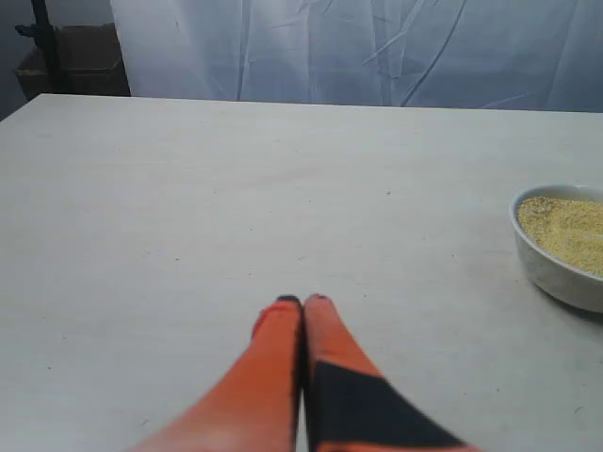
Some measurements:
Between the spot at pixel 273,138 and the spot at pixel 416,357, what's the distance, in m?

0.345 m

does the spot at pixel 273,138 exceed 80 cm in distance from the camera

no

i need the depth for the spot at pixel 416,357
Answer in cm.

31.4 cm

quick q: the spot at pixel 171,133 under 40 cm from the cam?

no

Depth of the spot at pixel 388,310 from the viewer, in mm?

347 mm

